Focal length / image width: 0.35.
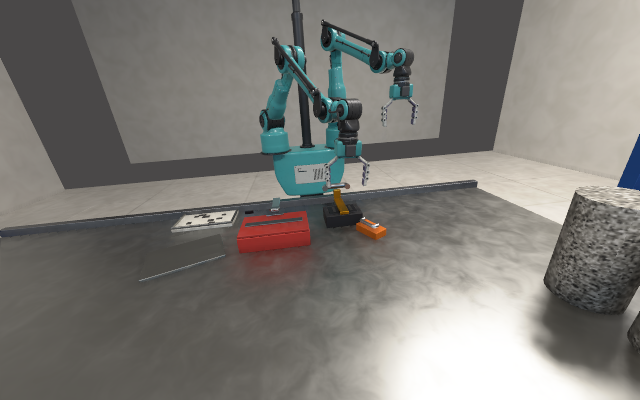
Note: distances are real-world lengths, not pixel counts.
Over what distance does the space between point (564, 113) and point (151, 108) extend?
8858 mm

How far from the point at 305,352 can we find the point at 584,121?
543.3 cm

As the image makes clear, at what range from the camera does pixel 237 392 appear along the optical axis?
0.38m

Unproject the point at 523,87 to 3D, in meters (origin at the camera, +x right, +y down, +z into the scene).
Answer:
(3.882, -2.146, 4.581)

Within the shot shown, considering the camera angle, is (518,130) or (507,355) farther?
(518,130)

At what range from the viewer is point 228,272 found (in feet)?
2.14

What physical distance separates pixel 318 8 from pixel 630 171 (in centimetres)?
710.6

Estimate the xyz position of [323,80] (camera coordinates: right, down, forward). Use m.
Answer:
(0.096, -3.288, 6.606)

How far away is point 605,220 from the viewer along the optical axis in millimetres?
420

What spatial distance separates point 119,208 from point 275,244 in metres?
4.00

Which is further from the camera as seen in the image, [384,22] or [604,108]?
[384,22]

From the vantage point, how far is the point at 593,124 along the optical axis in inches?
141.05

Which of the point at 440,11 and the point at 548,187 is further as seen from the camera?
the point at 440,11

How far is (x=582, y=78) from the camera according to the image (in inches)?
143.99

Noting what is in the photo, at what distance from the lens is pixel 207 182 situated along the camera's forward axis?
14.927ft

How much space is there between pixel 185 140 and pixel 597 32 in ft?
27.70

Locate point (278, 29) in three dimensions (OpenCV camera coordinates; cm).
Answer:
(-104.6, -429.8, 605.2)

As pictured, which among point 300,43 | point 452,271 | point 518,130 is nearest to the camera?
point 452,271

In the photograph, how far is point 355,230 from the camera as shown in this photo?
821 mm

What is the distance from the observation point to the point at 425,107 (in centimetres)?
722.0

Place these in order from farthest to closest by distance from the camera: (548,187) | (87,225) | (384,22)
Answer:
(384,22)
(548,187)
(87,225)

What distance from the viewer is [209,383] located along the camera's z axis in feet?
1.28

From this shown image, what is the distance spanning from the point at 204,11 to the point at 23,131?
14.336 ft
